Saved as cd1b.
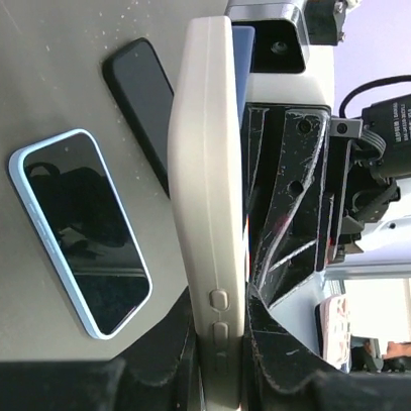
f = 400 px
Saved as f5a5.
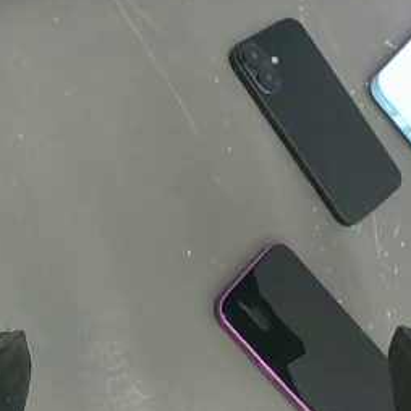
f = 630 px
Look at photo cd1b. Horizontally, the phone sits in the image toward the left.
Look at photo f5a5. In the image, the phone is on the right.
